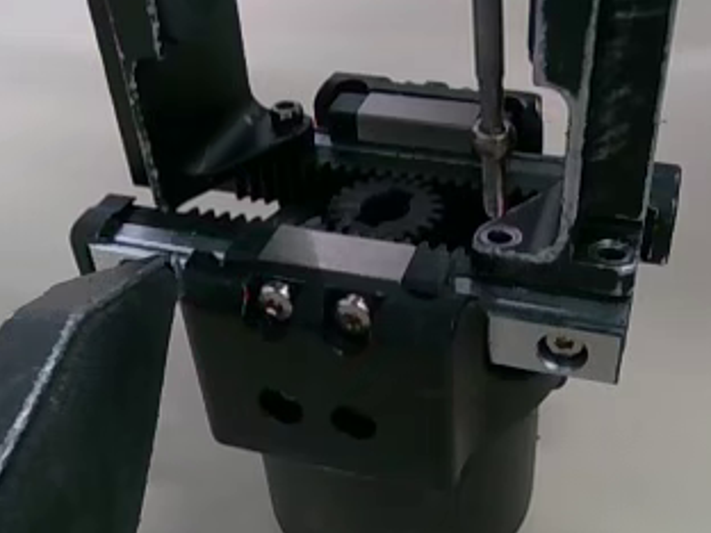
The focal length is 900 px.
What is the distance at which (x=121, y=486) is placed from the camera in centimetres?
8.7

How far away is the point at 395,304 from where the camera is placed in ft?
0.334

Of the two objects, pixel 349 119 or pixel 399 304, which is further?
pixel 349 119

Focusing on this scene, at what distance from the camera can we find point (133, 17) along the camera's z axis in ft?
0.346

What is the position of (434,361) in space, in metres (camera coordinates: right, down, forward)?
(0.009, 0.011, 0.102)

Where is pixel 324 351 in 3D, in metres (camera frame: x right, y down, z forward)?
(-0.003, 0.010, 0.106)

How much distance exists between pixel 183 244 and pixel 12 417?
0.055 meters

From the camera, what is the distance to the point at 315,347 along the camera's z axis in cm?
10.6

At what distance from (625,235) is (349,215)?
39 millimetres

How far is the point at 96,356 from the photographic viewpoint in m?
0.081

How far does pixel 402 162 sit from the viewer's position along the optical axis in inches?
5.32

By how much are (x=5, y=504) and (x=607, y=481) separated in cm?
12.2

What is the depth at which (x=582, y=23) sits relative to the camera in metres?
0.088

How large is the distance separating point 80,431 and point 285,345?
0.035m

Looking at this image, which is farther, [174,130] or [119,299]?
[174,130]

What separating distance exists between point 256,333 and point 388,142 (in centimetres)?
4.4

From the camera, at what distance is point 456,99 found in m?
0.140

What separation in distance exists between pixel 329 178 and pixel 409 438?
0.045 metres

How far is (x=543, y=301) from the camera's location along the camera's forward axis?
10.5 cm

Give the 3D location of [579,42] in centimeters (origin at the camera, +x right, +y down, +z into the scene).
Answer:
(2.3, -2.3, 8.9)
